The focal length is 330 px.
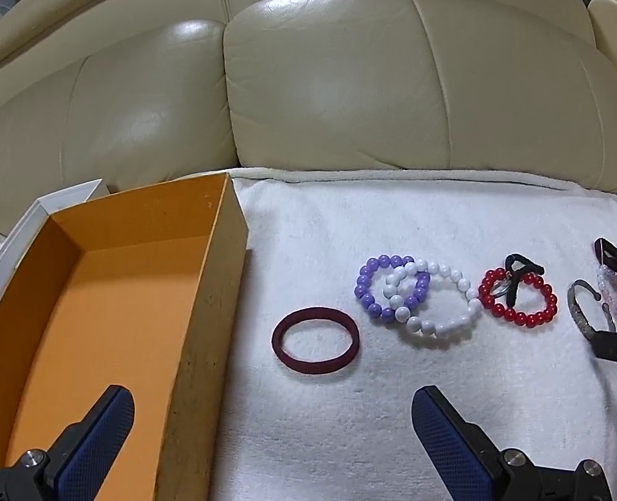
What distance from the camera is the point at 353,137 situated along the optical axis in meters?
0.343

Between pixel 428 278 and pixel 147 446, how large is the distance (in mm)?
219

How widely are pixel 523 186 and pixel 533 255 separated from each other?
13.4cm

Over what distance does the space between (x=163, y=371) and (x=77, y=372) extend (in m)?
0.082

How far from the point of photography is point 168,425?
0.377ft

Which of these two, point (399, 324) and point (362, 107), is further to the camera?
point (362, 107)

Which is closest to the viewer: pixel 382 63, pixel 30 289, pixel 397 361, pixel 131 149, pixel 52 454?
pixel 52 454

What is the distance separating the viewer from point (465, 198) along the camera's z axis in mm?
307

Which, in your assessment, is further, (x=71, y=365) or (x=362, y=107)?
(x=362, y=107)

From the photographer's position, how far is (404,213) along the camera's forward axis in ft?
0.965

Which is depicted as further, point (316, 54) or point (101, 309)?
point (316, 54)

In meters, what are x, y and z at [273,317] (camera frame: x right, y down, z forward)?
(-0.023, 0.046, 0.218)

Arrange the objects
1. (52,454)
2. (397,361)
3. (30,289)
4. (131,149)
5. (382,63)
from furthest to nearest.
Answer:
(131,149), (382,63), (30,289), (397,361), (52,454)

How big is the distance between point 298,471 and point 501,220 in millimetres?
277

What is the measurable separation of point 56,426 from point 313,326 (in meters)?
0.207

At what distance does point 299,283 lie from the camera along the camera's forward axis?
0.239 metres

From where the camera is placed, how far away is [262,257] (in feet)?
0.873

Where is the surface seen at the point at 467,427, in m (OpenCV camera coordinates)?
(0.048, 0.049, 0.077)

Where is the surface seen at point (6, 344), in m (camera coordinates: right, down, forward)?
(-0.251, 0.069, 0.177)

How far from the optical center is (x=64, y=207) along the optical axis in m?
0.359

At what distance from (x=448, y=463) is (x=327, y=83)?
360 millimetres

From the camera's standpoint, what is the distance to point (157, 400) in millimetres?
176

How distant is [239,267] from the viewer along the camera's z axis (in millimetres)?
239
